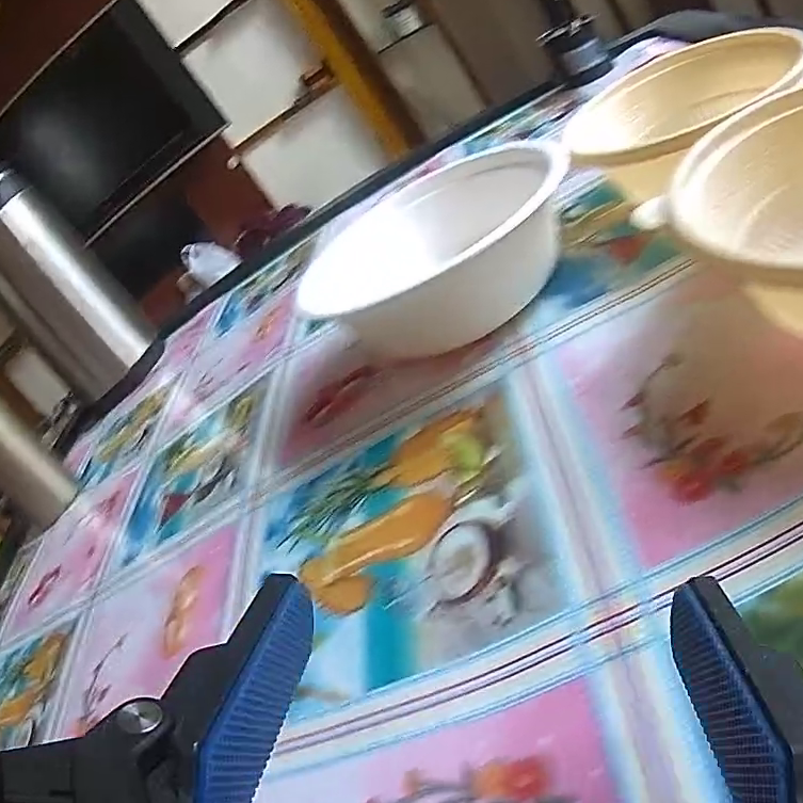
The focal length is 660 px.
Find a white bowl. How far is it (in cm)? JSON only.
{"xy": [496, 249], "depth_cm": 26.1}
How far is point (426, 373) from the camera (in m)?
0.314
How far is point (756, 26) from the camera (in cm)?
47.5
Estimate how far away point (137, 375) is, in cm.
65.2
